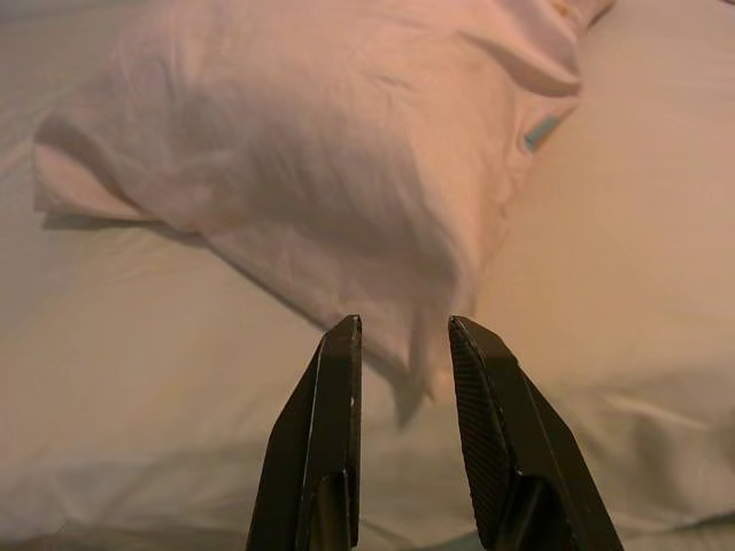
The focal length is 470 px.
If I'm looking through this camera, how far away is the point at (142, 260) (centimeters)? Leave out the unit.
Answer:
38.6
If I'm looking through this camera, how far away is the point at (570, 437) (centimeters)? Leave out the unit.
Answer:
7.6
Tell me the distance from the camera to the point at (629, 436). [centimeters] Leave out the unit.
Answer:
28.8
The point at (37, 140) is how far from the point at (570, 437) (centimeters)? Leave out the unit.
Answer:
48.2
The point at (442, 145) vs the point at (37, 140), which is nearer the lens?
Answer:
point at (442, 145)
Tell me how far it is between the point at (629, 436) and the point at (142, 260). [centimeters] Leave out the unit.
Answer:
37.9
How far is the point at (138, 350) from me, looking through this camera (centimeters)? Leave out the unit.
Answer:
33.4
